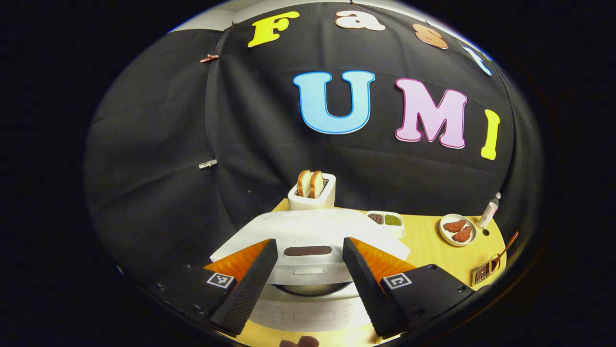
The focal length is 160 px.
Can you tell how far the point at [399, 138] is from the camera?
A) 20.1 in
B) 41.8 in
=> A
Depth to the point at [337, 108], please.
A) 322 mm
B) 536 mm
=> B
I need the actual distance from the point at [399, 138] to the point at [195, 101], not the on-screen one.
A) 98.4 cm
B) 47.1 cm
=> A
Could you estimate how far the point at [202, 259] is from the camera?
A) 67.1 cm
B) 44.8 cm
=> A
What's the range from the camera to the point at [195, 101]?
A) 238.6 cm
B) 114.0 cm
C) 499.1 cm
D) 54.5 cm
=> D
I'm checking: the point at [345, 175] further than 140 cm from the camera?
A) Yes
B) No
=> B
